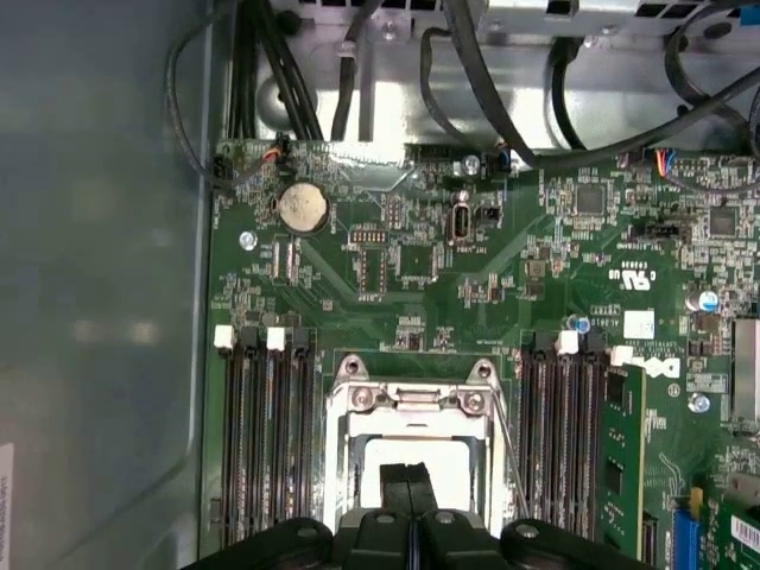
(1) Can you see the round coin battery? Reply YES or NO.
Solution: YES.
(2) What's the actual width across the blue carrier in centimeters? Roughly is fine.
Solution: I don't see any blue carrier in this image.
